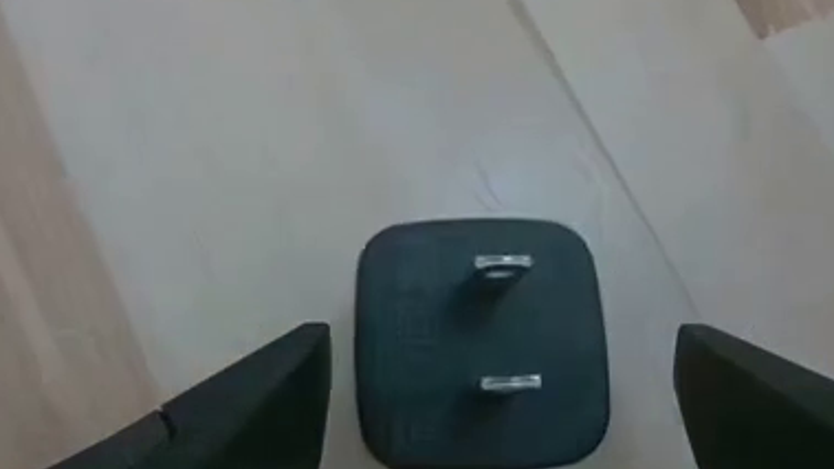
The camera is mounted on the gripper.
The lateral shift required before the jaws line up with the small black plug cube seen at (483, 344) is 0.5 cm left.
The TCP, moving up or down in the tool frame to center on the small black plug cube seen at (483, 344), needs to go 1.2 cm up.
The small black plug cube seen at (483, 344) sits 8.7 cm from the camera.
